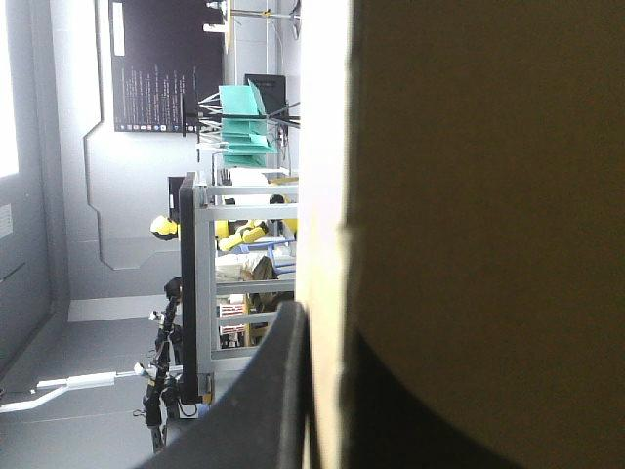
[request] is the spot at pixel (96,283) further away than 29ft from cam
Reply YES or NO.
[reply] NO
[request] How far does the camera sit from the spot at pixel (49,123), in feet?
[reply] 20.4
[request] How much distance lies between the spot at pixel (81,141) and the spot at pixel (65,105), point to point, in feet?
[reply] 1.6
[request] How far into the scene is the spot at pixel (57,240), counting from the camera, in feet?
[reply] 20.9
